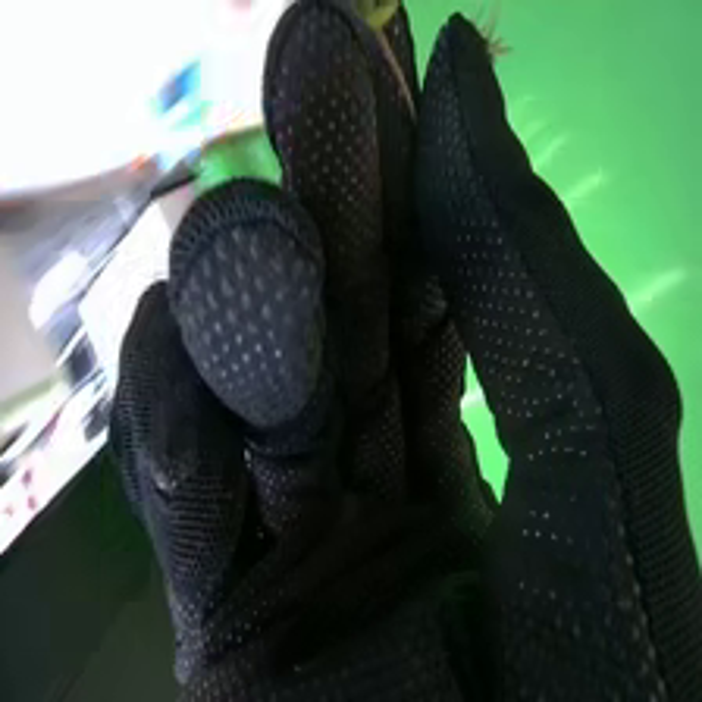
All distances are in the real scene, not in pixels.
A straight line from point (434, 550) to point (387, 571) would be 11 mm long.
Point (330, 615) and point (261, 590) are 16 mm apart.
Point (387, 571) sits 78 mm from the camera.
